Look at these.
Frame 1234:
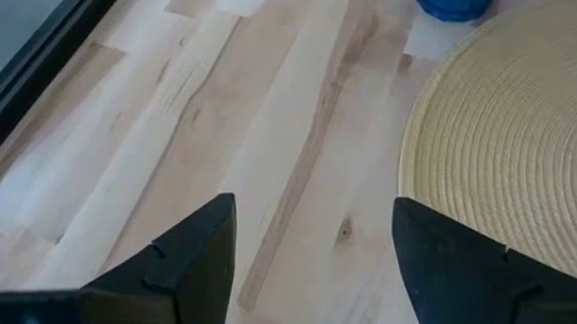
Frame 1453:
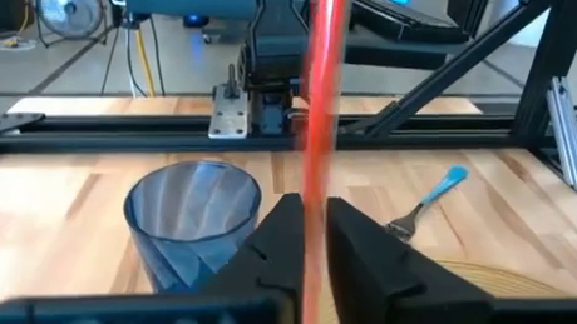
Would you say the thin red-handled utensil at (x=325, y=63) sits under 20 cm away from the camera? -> yes
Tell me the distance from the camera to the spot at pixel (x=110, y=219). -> 41.8 cm
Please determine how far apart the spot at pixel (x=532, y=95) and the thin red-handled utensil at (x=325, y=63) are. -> 55.0 cm
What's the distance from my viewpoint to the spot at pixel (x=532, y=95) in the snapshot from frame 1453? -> 53.7 cm
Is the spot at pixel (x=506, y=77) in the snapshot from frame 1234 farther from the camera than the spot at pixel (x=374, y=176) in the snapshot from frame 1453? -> no
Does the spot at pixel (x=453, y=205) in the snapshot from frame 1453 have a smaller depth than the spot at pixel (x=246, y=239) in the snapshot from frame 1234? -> no
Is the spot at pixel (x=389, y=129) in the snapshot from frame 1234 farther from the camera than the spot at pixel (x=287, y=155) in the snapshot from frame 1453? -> no
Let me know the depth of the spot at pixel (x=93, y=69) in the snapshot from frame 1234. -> 34.6 cm
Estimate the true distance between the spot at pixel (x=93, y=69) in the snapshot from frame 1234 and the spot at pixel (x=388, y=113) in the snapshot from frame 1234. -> 25.2 cm
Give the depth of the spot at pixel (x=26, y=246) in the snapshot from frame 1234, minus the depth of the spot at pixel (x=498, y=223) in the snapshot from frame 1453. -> -15.5 cm
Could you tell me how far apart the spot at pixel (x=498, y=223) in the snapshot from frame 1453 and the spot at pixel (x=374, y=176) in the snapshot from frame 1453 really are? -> 14.3 cm
